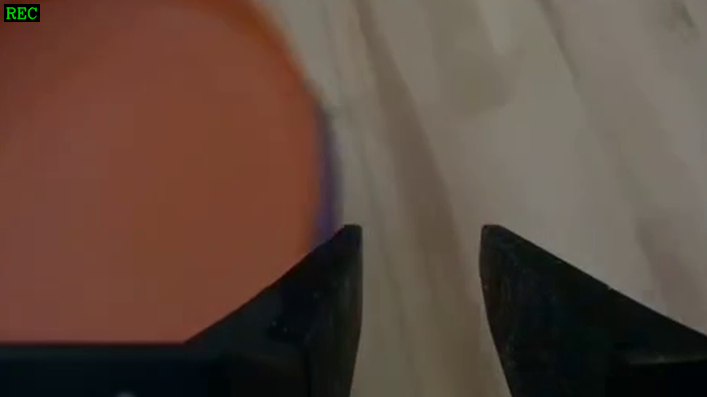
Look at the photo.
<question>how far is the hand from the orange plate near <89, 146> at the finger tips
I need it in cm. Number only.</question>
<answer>17.9</answer>
